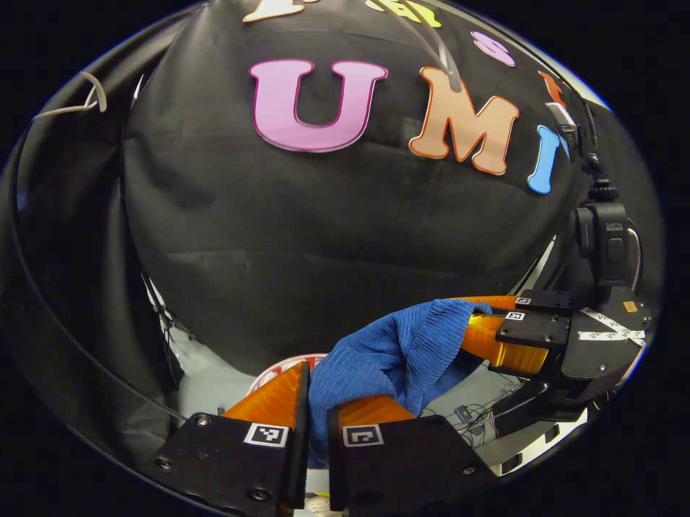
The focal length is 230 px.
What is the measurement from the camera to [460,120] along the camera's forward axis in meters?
0.365

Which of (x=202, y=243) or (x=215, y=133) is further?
(x=202, y=243)

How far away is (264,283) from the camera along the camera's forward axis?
1.824ft

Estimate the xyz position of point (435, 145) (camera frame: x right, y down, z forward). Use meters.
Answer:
(0.200, -0.274, 0.412)

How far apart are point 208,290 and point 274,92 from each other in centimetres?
57.0

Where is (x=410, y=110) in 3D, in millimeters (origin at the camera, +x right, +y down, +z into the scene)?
(144, -345, 370)

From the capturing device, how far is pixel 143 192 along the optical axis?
1.227ft

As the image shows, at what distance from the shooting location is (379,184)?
1.536 ft

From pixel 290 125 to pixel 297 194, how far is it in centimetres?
16.9

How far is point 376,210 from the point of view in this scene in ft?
1.648

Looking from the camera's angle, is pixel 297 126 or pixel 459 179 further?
pixel 459 179

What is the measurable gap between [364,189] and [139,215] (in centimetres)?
56.9

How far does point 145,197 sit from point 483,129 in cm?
82.1

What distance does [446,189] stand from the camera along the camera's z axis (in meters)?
0.484

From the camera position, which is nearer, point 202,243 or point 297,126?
point 297,126

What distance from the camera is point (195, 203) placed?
427 mm

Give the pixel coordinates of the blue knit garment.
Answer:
[392, 355]

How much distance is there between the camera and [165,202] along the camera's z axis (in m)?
0.406
